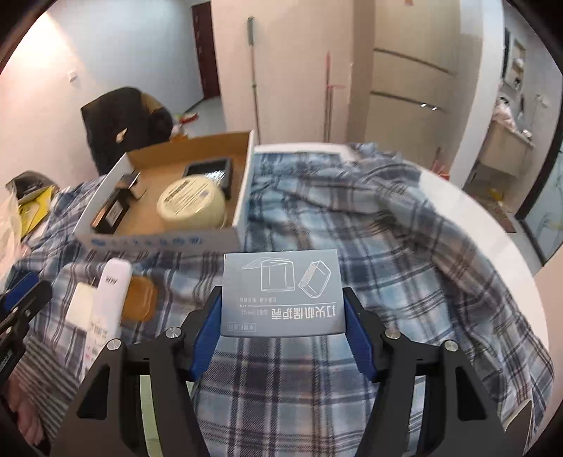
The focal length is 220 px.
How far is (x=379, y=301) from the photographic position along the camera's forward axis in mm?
167

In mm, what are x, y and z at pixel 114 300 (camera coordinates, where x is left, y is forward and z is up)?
(144, 140, -57)

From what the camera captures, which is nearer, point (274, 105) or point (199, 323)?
point (199, 323)

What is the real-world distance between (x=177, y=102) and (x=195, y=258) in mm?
3571

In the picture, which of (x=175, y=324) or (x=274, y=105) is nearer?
(x=175, y=324)

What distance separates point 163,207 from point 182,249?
0.047 meters

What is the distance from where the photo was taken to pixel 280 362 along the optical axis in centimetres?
14.3

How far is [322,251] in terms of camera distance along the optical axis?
0.378 feet

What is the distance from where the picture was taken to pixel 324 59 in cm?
108.1

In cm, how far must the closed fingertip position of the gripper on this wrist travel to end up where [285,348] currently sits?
5.5

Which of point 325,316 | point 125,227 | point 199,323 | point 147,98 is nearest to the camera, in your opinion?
point 199,323

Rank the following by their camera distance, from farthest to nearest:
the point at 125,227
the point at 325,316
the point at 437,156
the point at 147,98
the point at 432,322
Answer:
the point at 437,156 → the point at 147,98 → the point at 125,227 → the point at 432,322 → the point at 325,316

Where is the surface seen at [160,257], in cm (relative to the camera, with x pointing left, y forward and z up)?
(13.2, 21.1, -2.5)

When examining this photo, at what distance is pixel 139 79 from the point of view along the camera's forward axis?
5.455 feet

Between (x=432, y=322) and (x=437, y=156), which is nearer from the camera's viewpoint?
(x=432, y=322)

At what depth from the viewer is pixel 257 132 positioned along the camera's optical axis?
1536 millimetres

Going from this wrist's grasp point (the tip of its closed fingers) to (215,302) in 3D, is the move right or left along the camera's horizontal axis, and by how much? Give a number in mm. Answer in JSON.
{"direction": "left", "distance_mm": 32}

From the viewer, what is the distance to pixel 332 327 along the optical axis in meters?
0.097

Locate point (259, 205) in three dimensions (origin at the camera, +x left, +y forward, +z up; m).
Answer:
(0.024, 0.253, 0.035)

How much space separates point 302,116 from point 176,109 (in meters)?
2.423

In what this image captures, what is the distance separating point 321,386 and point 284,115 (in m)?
1.638

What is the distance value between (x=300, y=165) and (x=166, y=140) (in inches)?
53.41

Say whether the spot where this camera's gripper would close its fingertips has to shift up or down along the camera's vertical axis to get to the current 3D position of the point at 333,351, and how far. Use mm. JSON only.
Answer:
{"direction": "down", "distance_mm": 54}

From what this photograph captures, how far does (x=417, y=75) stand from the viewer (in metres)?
0.715

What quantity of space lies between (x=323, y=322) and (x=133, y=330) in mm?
177

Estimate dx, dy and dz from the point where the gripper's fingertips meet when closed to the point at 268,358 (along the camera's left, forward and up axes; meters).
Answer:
(0.010, 0.017, -0.058)

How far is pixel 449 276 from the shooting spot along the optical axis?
0.539 feet
